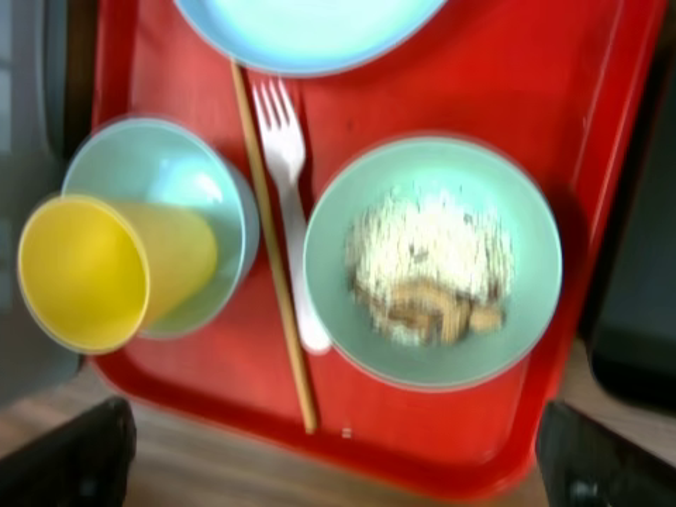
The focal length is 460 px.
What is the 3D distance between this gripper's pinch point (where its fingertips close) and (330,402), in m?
0.201

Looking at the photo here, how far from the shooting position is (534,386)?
0.243 m

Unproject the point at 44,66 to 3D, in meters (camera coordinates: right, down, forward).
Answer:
(-0.175, -0.111, 0.269)

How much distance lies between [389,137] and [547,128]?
81 millimetres

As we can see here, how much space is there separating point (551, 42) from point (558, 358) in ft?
0.518

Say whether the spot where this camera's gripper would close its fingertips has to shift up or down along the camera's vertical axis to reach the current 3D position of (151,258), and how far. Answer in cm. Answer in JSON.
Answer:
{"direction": "up", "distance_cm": 3.2}

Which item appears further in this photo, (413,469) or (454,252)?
(413,469)

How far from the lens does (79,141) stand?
0.297m

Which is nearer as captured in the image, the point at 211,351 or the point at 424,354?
the point at 424,354

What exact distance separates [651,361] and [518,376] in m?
0.067

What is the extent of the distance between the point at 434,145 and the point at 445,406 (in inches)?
6.03

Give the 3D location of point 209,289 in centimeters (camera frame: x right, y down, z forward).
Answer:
(-7.4, 2.1, 26.2)

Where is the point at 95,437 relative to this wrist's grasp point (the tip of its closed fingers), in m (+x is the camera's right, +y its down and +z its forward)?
(-0.042, -0.002, -0.016)

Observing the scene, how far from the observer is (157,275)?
0.207 m

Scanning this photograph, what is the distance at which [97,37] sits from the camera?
27.9cm

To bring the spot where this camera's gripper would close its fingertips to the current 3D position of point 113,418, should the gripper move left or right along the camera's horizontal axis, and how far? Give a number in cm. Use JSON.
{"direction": "left", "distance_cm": 4.2}

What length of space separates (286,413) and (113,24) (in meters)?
0.266

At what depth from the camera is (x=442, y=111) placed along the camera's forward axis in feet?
0.804

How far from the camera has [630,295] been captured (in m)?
0.237

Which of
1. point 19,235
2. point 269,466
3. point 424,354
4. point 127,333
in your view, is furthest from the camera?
point 269,466

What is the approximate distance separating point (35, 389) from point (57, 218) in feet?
0.524

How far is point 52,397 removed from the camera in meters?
0.347

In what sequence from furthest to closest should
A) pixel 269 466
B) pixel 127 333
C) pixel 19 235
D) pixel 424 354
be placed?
pixel 269 466
pixel 19 235
pixel 424 354
pixel 127 333

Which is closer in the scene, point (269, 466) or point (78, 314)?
point (78, 314)

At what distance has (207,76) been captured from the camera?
0.275m

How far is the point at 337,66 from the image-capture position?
0.240m

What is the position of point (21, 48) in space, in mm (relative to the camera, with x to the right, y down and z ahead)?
(-179, -116, 254)
